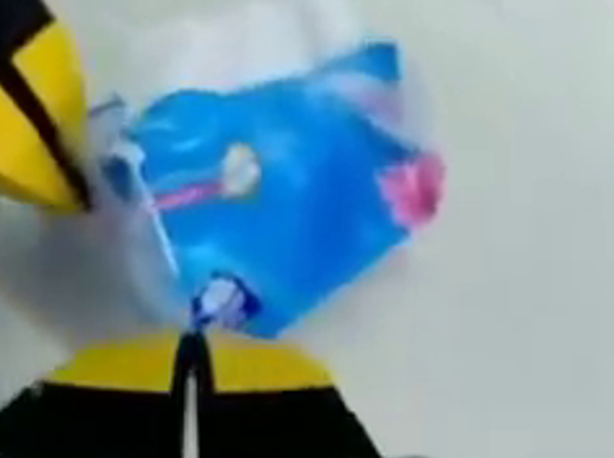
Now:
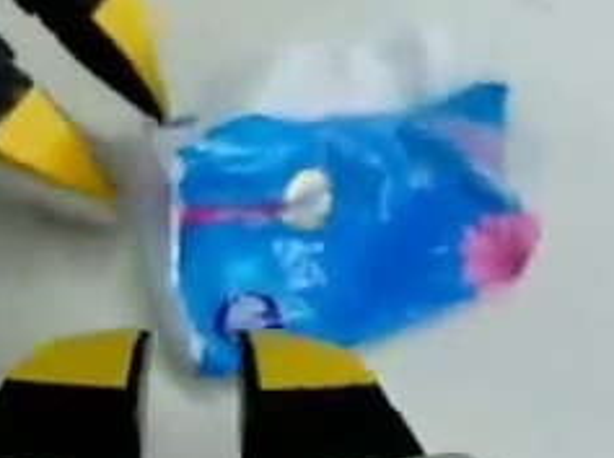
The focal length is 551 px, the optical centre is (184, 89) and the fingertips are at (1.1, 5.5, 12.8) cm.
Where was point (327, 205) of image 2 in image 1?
[256, 175]
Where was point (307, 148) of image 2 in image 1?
[235, 119]
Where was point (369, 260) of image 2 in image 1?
[295, 227]
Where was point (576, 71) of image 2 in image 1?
[536, 79]
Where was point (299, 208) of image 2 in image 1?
[233, 180]
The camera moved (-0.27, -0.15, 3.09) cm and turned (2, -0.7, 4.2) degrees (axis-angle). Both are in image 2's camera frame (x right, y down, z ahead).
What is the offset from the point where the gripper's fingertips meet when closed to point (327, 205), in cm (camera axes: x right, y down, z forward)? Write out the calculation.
Same point in image 1: (256, 175)
Lens distortion: too large to triangulate
Estimated depth ≈ 15.2 cm
Right of the camera ≈ 4.1 cm
Down from the camera ≈ 3.3 cm
Offset = (right, down, depth) − fingertips = (4.1, 3.3, 15.2) − (1.1, 5.5, 12.8) = (3.0, -2.2, 2.4) cm
Between the fingers? no
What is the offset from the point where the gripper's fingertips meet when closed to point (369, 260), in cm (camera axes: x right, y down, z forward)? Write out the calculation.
Same point in image 1: (295, 227)
Lens distortion: too large to triangulate
Estimated depth ≈ 15.0 cm
Right of the camera ≈ 5.4 cm
Down from the camera ≈ 5.0 cm
Offset = (right, down, depth) − fingertips = (5.4, 5.0, 15.0) − (1.1, 5.5, 12.8) = (4.3, -0.5, 2.2) cm
Between the fingers? no
